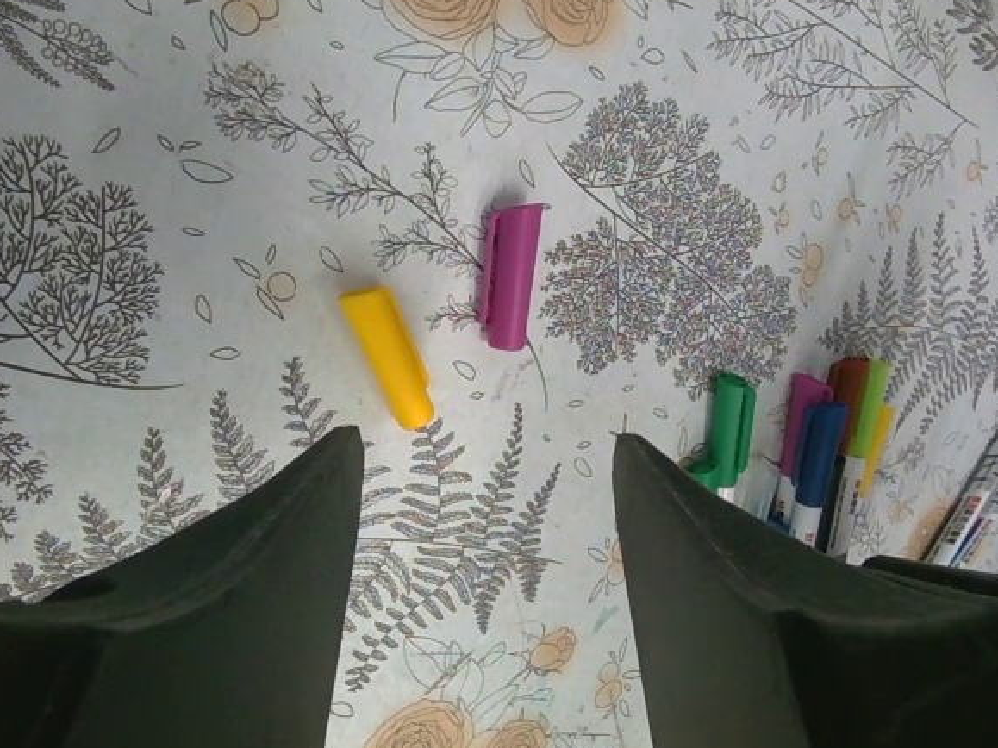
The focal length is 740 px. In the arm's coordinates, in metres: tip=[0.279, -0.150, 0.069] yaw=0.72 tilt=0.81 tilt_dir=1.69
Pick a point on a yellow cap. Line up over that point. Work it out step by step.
Yellow cap: at (386, 357)
Going straight down, the gripper lands at: (388, 383)
Offset right in the image ~ 0.000 m
Offset up in the image ~ 0.007 m
Image right, in the arm's axes = (cos(yaw), sin(yaw)) = (cos(0.72), sin(0.72)) = (0.752, 0.659)
Image up, in the arm's axes = (-sin(yaw), cos(yaw)) = (-0.659, 0.752)
Move = offset right * image right + offset up * image up = 0.000 * (0.752, 0.659) + 0.007 * (-0.659, 0.752) = (-0.005, 0.005) m
Goal = tip + move = (0.279, -0.150) + (-0.005, 0.005) = (0.274, -0.145) m
Distance to move = sqrt((-0.005)**2 + 0.005**2) = 0.007 m
Lined up before moving (within 0.02 m)? 0.007 < 0.02, so yes
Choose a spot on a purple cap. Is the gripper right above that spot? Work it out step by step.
Purple cap: at (512, 276)
Going straight down, the gripper lands at: (388, 383)
Offset right in the image ~ 0.037 m
Offset up in the image ~ 0.026 m
Image right, in the arm's axes = (cos(yaw), sin(yaw)) = (cos(0.72), sin(0.72)) = (0.752, 0.659)
Image up, in the arm's axes = (-sin(yaw), cos(yaw)) = (-0.659, 0.752)
Move = offset right * image right + offset up * image up = 0.037 * (0.752, 0.659) + 0.026 * (-0.659, 0.752) = (0.011, 0.044) m
Goal = tip + move = (0.279, -0.150) + (0.011, 0.044) = (0.290, -0.106) m
Distance to move = sqrt(0.011**2 + 0.044**2) = 0.045 m
Lined up (within 0.02 m)? 0.045 >= 0.02, so no
